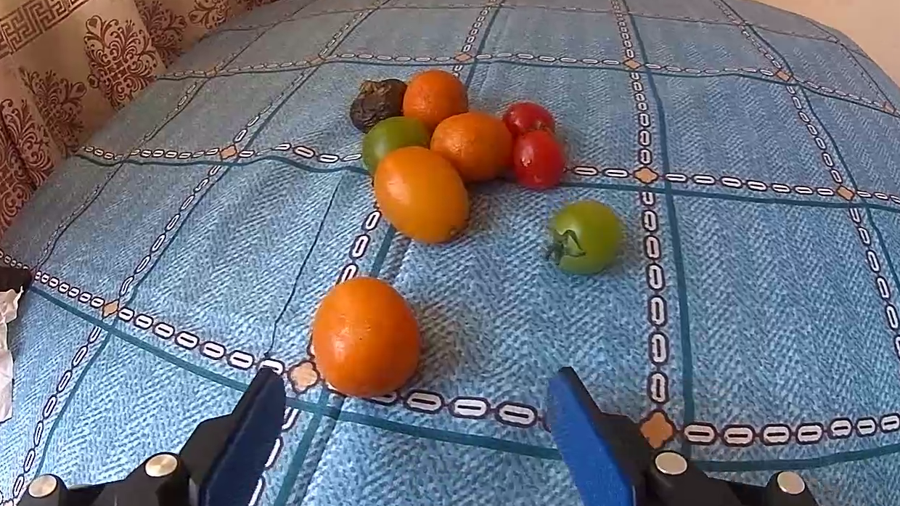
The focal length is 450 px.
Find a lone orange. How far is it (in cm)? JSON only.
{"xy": [366, 336], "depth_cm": 13.7}
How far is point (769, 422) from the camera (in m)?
0.11
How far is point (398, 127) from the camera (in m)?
0.21
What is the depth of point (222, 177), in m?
0.26
